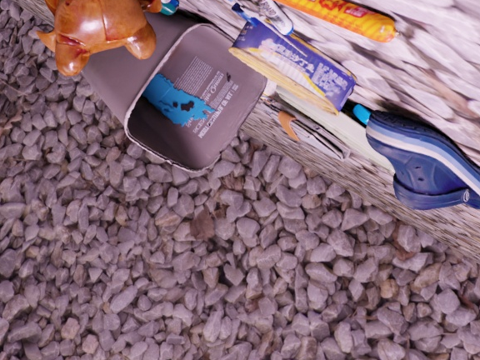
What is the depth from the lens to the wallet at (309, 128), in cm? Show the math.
Edges: (261, 99), (347, 157)
Real size across the view ≈ 16.3 cm
Size in the image = √((347 − 261)² + (157 − 99)²) = 104 px
Focal length ≈ 760 px
Distance = focal length × real size / size in the image = 760 × 16.3 / 104 = 119.1 cm
